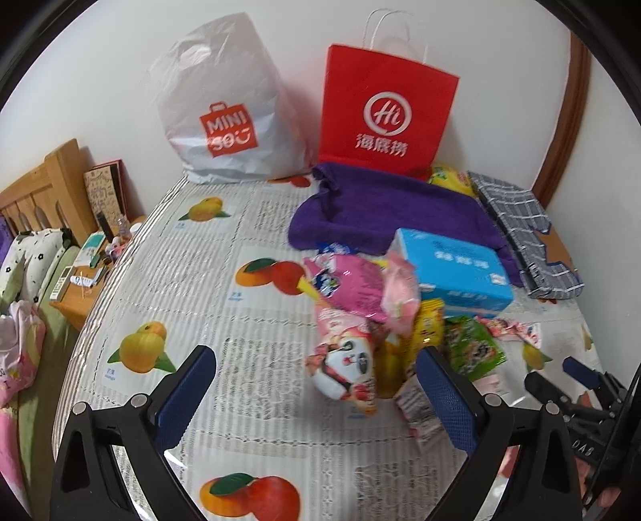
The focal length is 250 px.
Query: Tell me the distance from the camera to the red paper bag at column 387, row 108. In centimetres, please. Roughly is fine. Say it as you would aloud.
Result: thirty-four centimetres
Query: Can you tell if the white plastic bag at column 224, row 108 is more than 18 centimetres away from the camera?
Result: yes
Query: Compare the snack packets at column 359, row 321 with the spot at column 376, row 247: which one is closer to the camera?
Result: the snack packets at column 359, row 321
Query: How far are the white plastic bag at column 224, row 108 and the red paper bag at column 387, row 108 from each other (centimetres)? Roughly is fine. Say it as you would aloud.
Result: twenty-seven centimetres
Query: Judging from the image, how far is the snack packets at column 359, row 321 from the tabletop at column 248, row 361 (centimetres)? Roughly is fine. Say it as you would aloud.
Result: eleven centimetres
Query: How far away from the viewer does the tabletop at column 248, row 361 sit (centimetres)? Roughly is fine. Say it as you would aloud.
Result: twenty-one centimetres
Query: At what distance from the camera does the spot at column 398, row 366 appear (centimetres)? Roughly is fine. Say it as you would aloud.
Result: twenty-two centimetres
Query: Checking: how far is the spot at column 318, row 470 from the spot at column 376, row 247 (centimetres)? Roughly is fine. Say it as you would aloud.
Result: twenty-six centimetres
